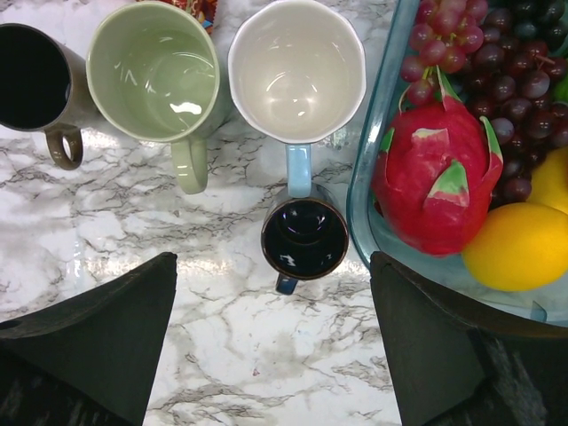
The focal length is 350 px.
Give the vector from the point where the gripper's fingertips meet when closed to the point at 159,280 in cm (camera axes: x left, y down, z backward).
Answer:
(4.1, 0.4, 2.1)

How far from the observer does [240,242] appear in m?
0.337

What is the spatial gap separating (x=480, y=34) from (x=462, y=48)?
16mm

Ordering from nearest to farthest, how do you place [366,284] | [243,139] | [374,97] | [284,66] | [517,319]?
[517,319] → [374,97] → [284,66] → [243,139] → [366,284]

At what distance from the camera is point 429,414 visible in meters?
0.088

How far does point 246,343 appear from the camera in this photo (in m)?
0.356

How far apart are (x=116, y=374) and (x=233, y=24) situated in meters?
0.294

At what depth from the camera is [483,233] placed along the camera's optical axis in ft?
0.879

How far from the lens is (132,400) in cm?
10.6

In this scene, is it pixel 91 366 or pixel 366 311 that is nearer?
pixel 91 366

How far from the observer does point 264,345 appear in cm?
35.6

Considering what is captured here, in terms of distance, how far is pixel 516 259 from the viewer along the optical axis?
0.247 metres

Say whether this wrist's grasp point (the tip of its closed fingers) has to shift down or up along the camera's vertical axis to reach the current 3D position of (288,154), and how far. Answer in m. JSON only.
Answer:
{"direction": "up", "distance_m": 0.058}

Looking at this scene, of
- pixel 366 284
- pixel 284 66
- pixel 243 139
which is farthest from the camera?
pixel 366 284

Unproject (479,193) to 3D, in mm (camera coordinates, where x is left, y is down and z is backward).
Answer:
(-136, -15, -244)

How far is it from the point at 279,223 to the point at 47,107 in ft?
0.691

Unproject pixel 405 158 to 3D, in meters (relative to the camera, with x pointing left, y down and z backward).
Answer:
(-0.085, -0.040, -0.248)

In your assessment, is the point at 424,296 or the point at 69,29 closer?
the point at 424,296

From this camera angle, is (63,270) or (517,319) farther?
(63,270)

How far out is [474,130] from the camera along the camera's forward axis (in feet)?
0.816

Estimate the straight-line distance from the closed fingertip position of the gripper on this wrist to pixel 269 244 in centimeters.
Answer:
11.4

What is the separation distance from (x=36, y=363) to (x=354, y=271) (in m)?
0.302

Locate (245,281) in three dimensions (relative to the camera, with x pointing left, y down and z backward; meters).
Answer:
(0.040, 0.066, -0.344)

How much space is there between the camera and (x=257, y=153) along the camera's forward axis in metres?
0.322

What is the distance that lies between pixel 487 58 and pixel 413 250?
17.6cm

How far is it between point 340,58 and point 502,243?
0.579 ft

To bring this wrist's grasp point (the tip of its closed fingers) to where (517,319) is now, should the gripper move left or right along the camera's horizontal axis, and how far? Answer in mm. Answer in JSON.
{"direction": "right", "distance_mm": 60}
